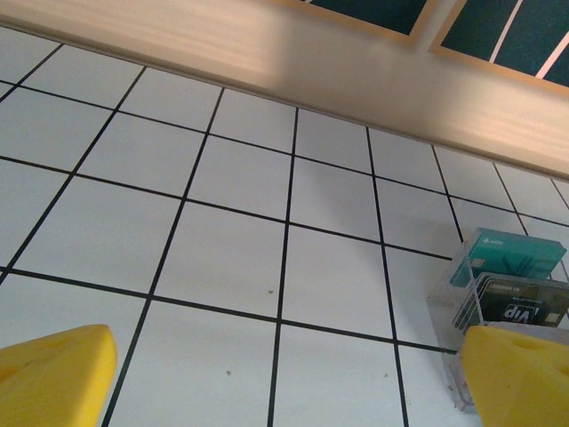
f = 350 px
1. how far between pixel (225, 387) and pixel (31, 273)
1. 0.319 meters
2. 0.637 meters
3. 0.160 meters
3
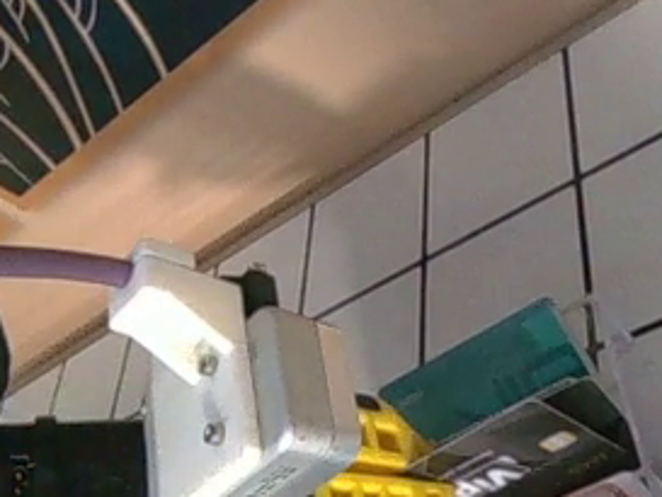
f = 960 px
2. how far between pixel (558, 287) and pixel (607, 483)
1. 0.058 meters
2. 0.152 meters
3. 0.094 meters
2
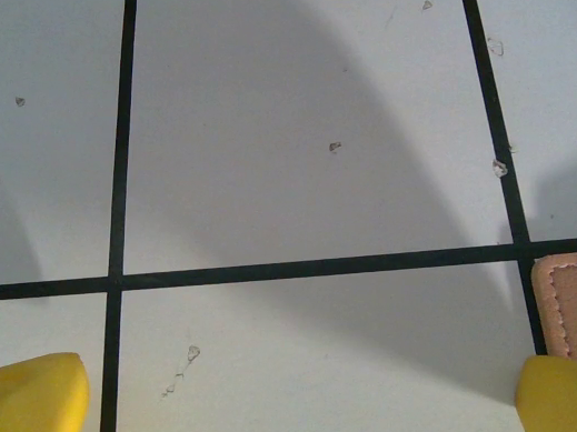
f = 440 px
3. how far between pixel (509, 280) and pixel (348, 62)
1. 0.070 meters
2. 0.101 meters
1
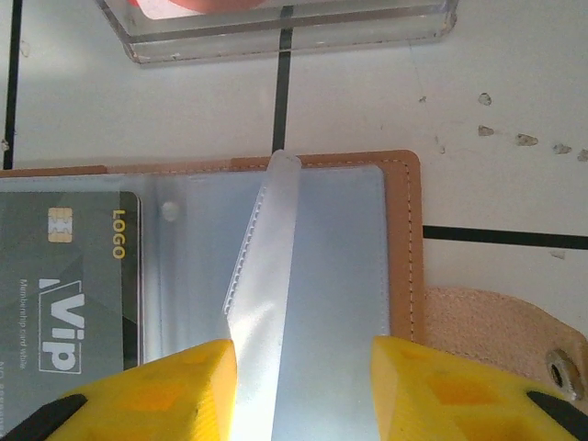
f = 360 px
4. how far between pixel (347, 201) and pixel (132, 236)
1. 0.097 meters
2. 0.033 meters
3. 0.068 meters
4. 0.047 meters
3
